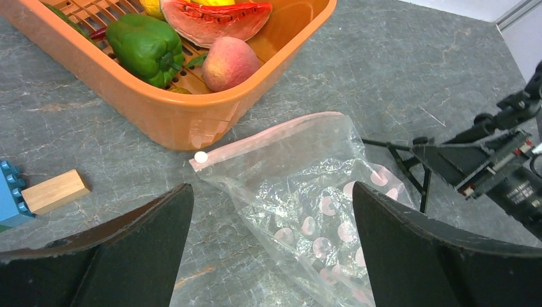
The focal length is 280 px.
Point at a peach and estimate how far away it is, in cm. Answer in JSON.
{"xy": [230, 62], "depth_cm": 32.8}
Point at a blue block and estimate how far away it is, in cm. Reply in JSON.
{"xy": [9, 192], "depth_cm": 26.4}
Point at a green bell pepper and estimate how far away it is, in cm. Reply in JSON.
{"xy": [147, 48], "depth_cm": 30.5}
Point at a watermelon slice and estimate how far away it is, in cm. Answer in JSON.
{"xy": [217, 19], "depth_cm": 37.2}
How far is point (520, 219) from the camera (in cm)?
34.4
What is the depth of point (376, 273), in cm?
11.4
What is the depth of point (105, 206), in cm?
31.2
